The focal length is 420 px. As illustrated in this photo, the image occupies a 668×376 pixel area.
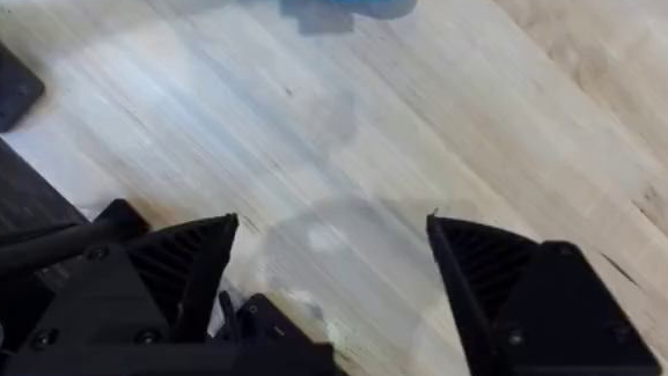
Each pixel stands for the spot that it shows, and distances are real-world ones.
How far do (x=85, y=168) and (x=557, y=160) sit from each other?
1.596 ft

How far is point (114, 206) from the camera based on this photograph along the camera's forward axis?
16.86 inches

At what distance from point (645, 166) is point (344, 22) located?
34.3 centimetres

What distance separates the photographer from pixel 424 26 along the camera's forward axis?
16.99 inches

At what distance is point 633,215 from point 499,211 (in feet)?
0.457

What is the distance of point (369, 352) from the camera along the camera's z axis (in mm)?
445

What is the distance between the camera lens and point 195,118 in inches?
17.03

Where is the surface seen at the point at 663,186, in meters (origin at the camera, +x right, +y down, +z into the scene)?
(0.340, -0.001, 0.441)

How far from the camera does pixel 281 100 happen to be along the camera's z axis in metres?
0.433

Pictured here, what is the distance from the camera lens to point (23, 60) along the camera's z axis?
0.427 m

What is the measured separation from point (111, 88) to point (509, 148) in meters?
0.413

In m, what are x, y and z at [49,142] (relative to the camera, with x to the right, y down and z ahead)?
(-0.293, -0.047, 0.431)

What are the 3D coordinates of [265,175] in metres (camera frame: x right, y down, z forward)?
(-0.070, -0.013, 0.436)

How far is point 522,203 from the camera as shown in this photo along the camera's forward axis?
0.440 metres

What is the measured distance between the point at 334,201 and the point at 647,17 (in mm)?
370

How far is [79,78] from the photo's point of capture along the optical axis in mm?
429

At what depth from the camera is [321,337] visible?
444 millimetres

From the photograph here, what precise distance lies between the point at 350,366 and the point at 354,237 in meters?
0.136
